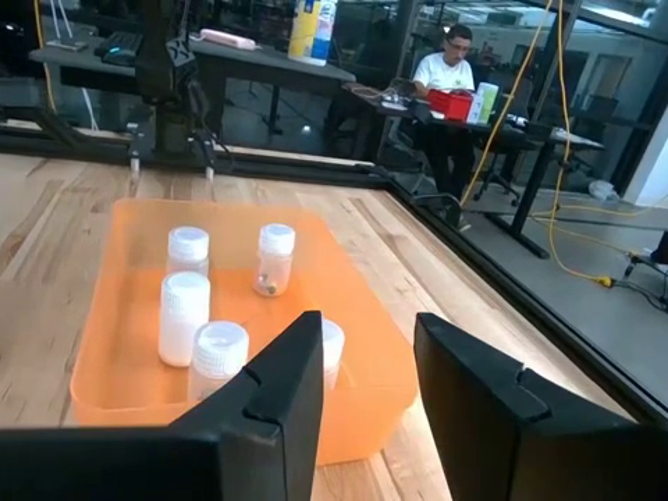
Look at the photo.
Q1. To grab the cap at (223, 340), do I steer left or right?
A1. Left

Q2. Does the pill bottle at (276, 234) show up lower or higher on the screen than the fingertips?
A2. Higher

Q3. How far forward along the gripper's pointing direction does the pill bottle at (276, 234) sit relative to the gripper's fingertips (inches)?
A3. 11.4 inches

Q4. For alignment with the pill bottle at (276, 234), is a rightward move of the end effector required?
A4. No

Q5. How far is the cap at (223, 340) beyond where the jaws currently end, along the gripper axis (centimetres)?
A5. 12.7 centimetres

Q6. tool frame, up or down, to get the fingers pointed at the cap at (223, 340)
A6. Down

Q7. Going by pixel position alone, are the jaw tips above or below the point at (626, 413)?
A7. Above

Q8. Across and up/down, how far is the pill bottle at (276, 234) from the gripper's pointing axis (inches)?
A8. Left 2.4 inches and down 2.8 inches

